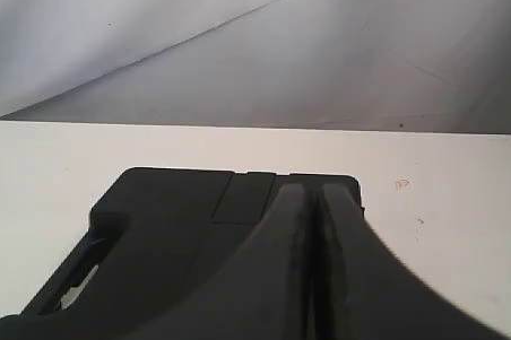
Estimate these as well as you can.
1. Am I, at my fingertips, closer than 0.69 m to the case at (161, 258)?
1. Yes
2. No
1. Yes
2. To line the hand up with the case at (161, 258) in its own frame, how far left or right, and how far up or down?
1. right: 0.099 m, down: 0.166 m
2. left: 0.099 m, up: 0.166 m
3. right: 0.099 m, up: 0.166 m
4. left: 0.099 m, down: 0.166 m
4. left: 0.099 m, down: 0.166 m
